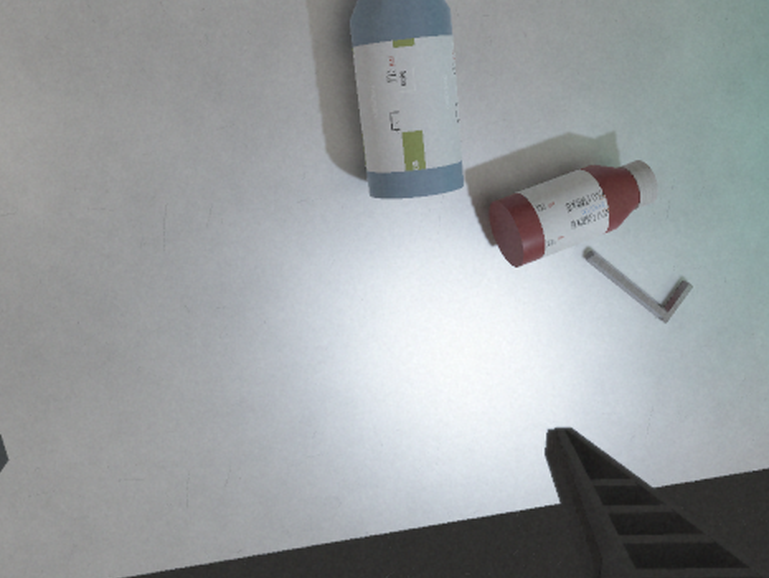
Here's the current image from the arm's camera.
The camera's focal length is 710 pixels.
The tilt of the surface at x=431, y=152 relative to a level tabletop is 4 degrees.
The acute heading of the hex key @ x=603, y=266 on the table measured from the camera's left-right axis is 37 degrees.
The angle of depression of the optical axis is 69 degrees.
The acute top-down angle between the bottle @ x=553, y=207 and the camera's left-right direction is 17 degrees.
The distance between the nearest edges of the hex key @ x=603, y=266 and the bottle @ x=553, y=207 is 21 mm.
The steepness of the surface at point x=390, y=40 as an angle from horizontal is 31 degrees.
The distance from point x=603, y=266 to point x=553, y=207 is 84 mm.
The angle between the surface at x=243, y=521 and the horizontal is 0 degrees.
